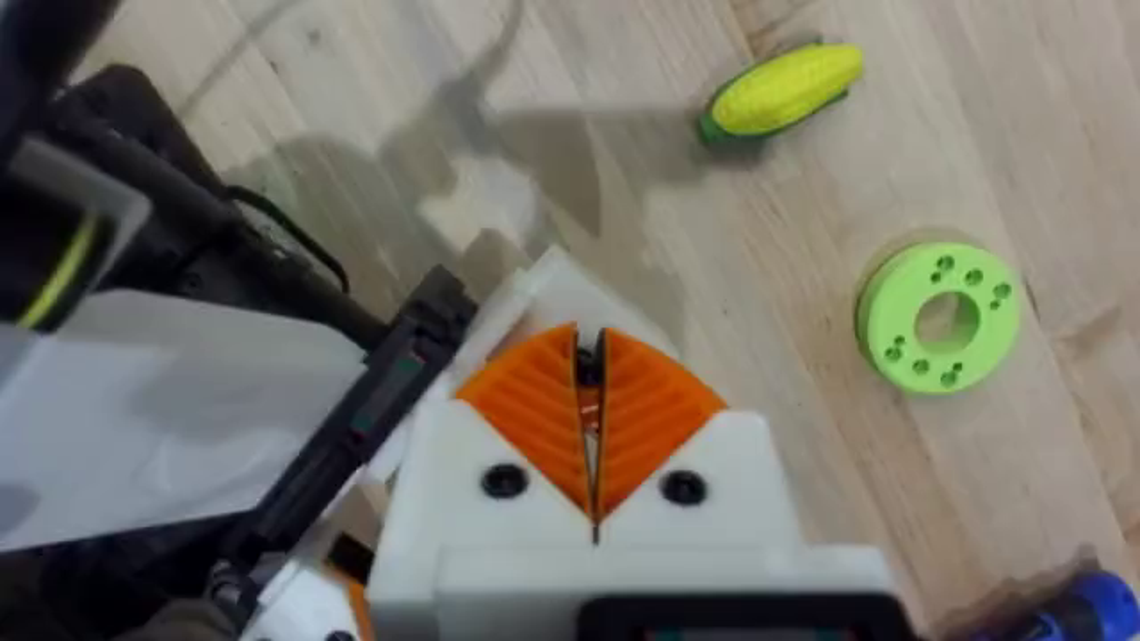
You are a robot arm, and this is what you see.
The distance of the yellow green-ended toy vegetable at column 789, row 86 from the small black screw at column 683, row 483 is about 10.4 in.
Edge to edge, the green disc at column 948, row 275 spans 3.5 in.
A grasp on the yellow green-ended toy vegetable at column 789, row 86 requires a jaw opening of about 1.4 in.
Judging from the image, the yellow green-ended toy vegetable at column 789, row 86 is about 3.5 in long.
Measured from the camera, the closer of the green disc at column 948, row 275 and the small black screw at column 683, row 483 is the small black screw.
